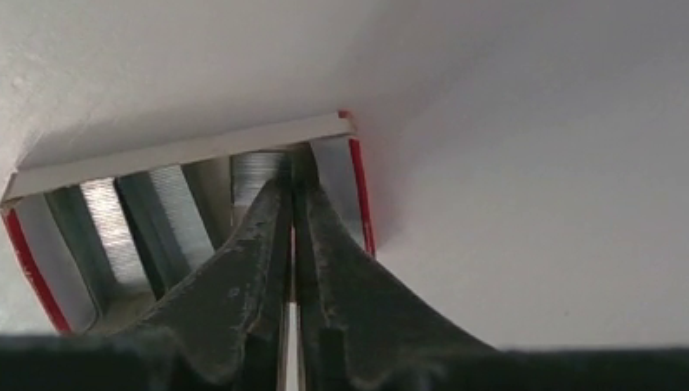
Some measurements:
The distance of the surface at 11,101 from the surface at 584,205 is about 0.117m.
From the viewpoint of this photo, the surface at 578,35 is 0.138m away.
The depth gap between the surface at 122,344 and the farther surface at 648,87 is 0.112m.
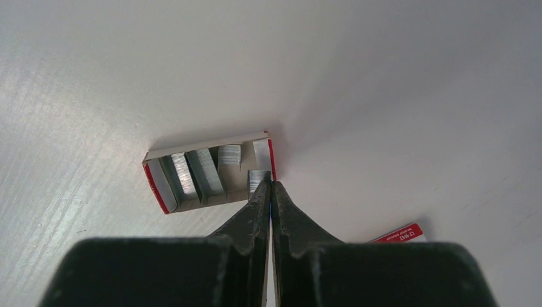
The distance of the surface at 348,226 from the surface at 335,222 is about 0.011m.
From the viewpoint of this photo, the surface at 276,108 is 0.146m away.
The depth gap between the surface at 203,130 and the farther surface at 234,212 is 0.030m.
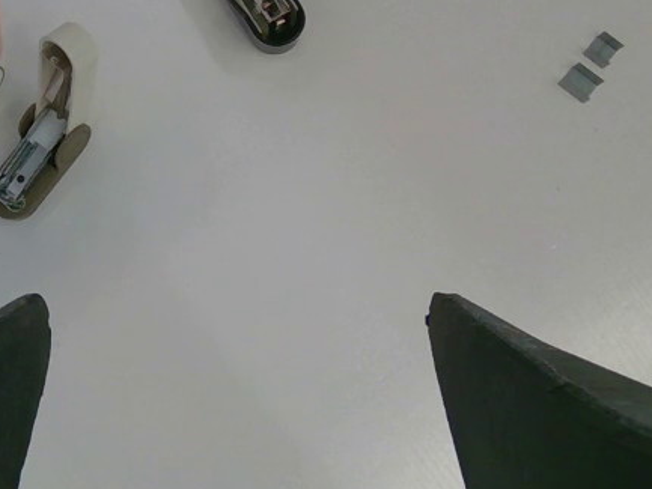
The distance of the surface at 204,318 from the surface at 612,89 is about 0.247m.
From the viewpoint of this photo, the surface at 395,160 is 0.349m away.
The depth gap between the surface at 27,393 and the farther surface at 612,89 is 0.234m.
